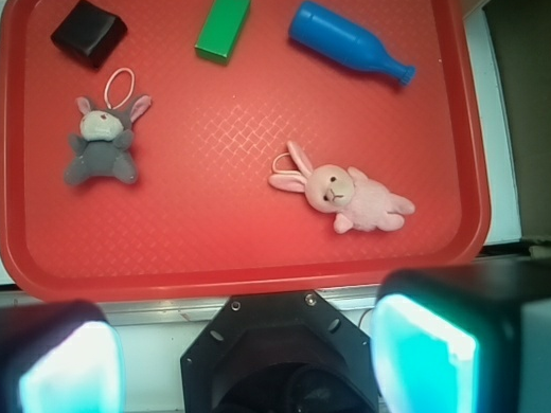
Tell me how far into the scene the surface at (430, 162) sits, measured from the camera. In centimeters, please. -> 31.7
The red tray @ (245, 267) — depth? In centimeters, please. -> 29.7
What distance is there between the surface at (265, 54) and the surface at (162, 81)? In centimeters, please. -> 9.6
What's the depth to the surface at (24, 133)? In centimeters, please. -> 28.9
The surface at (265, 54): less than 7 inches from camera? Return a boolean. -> false
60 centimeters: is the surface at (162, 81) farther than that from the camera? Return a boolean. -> false
